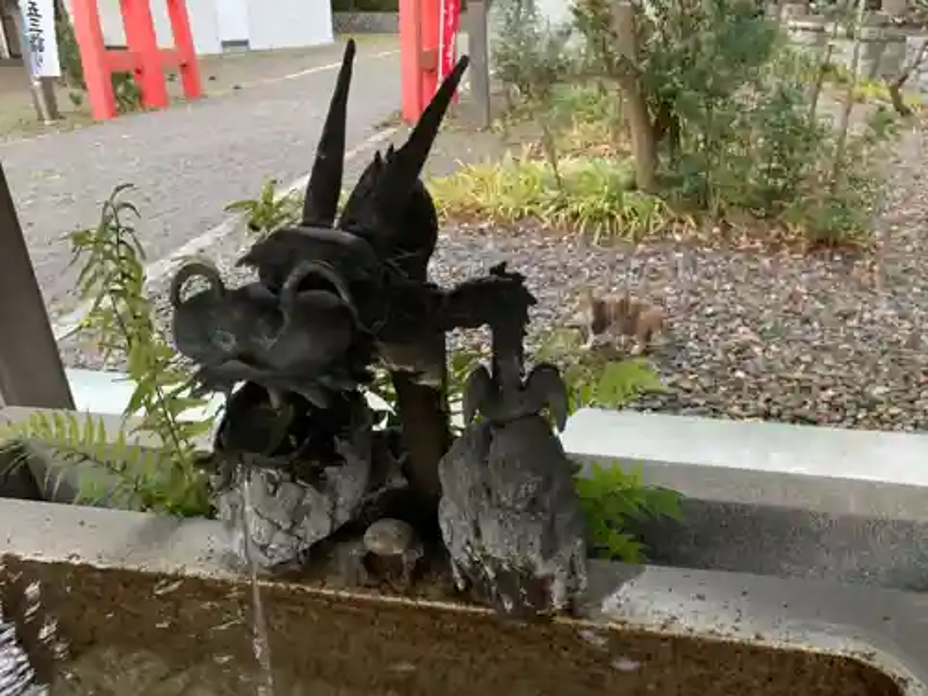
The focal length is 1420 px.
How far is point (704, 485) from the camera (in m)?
1.61
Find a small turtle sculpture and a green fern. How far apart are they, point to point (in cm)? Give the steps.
Small turtle sculpture: at (383, 554), depth ≈ 147.0 cm
Green fern: at (620, 509), depth ≈ 157.5 cm
Difference across the image ≈ 25.9 cm
Depth difference = 157.5 - 147.0 = 10.5 cm
Total distance = √(difference across the image² + depth difference²) = √(25.9² + 10.5²) = 27.9 cm
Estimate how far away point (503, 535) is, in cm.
140.6
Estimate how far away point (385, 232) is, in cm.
138.7
